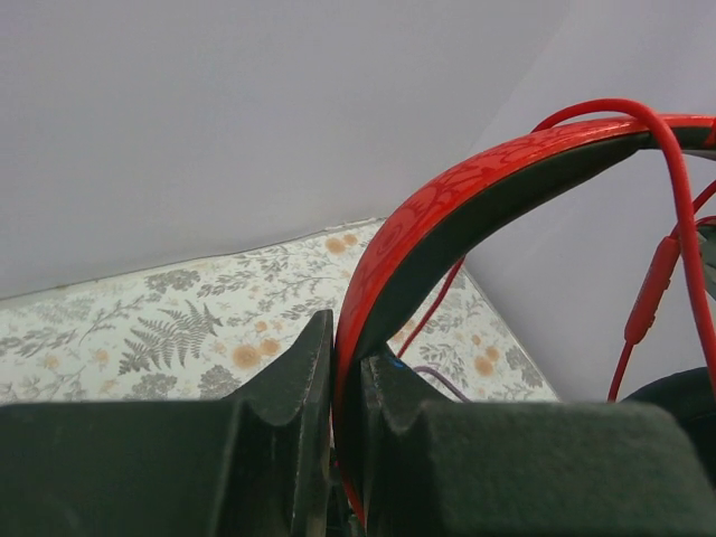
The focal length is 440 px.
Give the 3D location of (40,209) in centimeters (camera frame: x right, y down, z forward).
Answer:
(-37.5, -7.6, 52.7)

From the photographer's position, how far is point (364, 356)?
0.110 meters

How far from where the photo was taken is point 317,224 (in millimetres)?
856

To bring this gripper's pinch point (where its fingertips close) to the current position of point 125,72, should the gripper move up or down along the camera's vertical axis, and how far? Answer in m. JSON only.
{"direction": "up", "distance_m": 0.226}

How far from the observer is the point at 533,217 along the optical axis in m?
0.834

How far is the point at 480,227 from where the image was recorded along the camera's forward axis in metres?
0.107

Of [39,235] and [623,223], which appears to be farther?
[623,223]

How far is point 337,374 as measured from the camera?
0.110m

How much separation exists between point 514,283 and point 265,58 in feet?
2.106

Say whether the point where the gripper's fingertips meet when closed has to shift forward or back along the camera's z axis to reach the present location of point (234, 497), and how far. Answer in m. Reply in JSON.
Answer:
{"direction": "back", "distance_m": 0.108}

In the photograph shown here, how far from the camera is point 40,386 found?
21.31 inches

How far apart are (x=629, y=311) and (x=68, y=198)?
33.55 inches

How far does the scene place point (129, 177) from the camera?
1.814 feet

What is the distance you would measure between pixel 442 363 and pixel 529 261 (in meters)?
0.275

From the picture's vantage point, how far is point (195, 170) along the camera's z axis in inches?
23.56

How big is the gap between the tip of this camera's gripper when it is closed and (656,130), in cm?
10.1

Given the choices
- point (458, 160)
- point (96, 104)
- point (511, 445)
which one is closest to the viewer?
point (511, 445)

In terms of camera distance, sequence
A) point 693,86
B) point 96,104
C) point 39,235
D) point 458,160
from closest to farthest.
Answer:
1. point 96,104
2. point 39,235
3. point 693,86
4. point 458,160

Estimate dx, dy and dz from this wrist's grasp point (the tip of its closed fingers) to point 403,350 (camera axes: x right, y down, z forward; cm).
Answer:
(9.1, 11.2, 58.2)

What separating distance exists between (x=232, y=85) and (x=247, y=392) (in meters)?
0.520

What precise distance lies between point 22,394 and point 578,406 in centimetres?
66.2

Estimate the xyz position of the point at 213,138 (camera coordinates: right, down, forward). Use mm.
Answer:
(-178, -176, 571)

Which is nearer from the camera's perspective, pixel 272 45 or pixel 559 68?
pixel 272 45

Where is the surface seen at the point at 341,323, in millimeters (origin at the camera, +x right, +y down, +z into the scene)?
(-2, 13, 114)

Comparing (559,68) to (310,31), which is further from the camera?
(559,68)

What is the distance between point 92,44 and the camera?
413mm

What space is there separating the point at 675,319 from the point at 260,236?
69.3 centimetres
